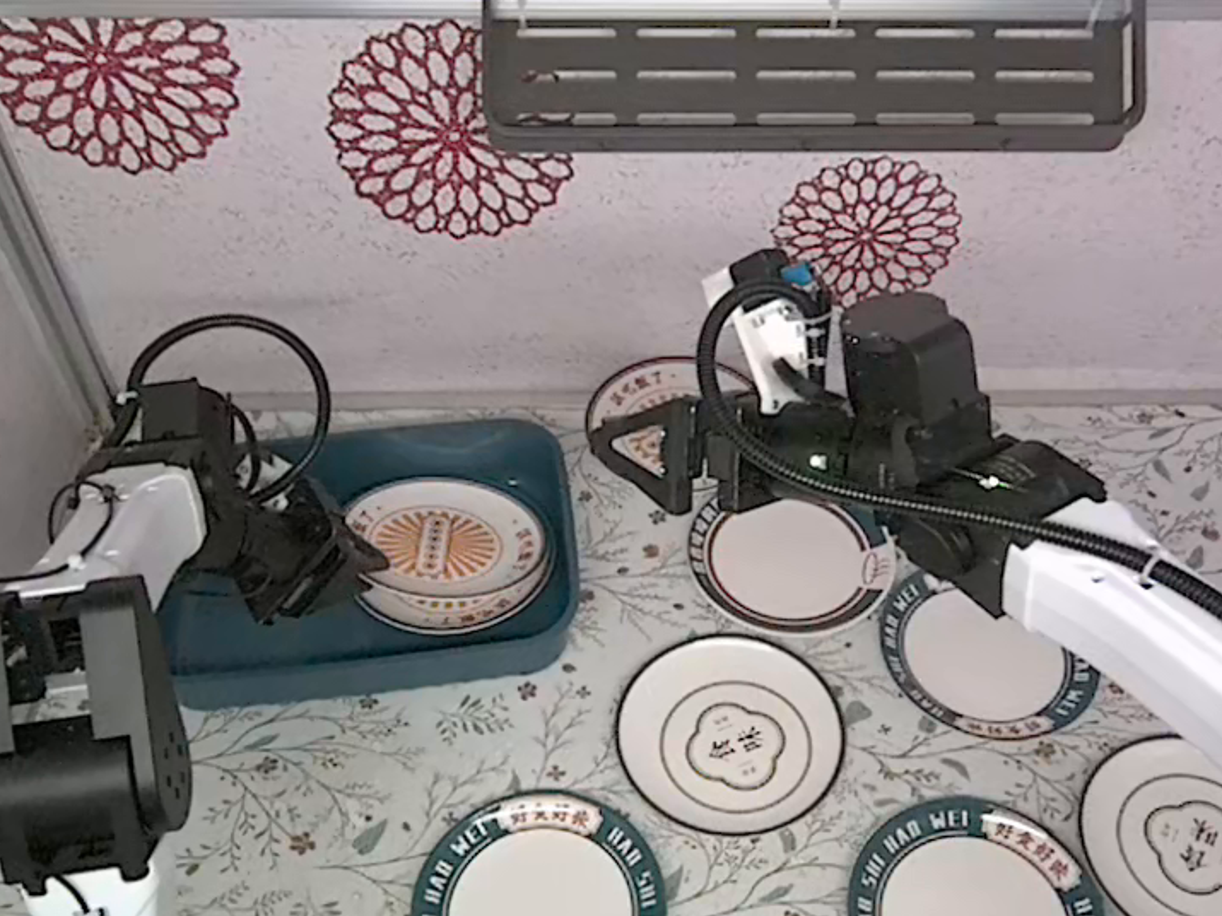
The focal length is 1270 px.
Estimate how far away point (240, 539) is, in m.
0.893
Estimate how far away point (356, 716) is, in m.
1.022
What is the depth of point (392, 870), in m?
0.935
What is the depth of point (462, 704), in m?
1.026
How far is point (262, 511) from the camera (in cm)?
92.0
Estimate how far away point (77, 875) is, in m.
0.601
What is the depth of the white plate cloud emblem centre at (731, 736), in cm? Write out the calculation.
Actual size ≈ 18.6 cm
Edge pixels: (612, 736), (850, 736)
Size in pixels = 850 - 612 = 238 px
Depth = focal length * actual size / size in pixels = 1270 * 18.6 / 238 = 99.3 cm
